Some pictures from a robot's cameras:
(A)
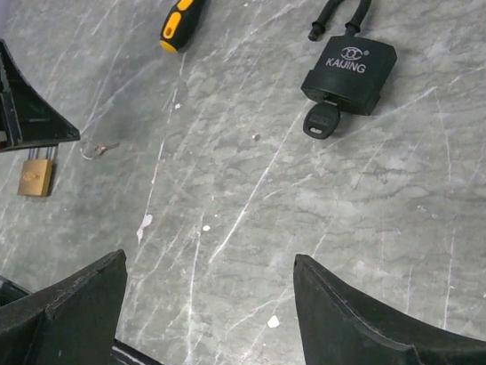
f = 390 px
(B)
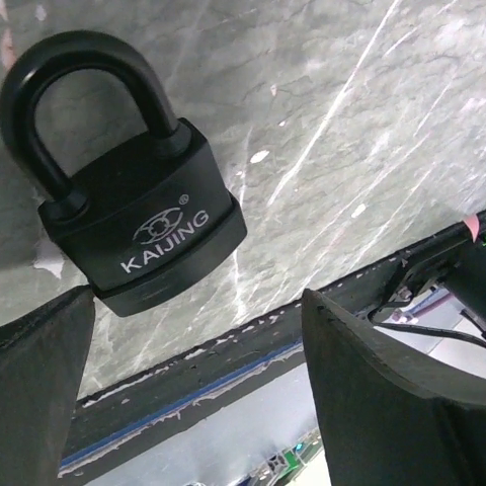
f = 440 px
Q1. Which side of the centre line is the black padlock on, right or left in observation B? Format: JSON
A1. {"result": "left"}

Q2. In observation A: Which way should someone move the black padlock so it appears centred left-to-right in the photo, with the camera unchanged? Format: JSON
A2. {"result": "left"}

